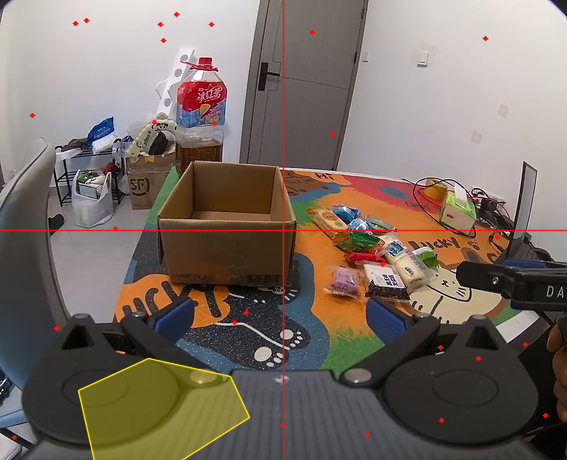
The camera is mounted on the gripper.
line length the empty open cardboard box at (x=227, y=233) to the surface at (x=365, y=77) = 202.7 cm
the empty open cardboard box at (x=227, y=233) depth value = 27.8 cm
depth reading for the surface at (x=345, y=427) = 4.2 cm
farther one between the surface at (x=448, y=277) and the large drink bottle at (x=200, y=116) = the large drink bottle at (x=200, y=116)
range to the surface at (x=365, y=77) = 171.2 cm
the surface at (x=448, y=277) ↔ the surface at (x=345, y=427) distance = 47.4 cm
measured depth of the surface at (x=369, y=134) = 175.3 cm
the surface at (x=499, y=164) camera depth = 78.2 cm
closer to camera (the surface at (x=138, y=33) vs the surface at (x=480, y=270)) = the surface at (x=480, y=270)
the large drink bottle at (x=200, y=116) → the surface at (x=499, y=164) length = 111.8 cm
